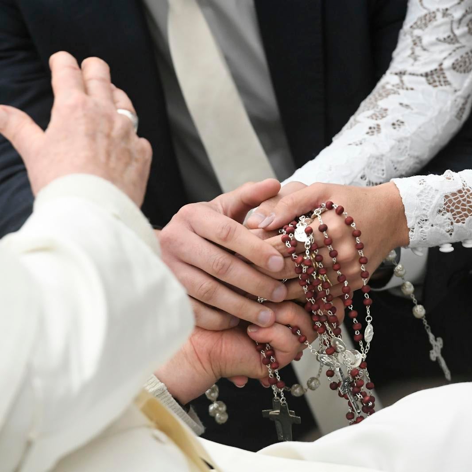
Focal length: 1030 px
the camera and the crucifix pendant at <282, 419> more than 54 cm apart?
Yep.
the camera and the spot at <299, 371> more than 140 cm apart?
Nope.
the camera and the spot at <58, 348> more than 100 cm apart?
Nope.
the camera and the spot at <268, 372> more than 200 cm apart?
Nope.
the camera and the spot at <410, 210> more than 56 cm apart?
Yep.
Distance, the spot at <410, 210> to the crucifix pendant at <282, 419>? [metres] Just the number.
0.214
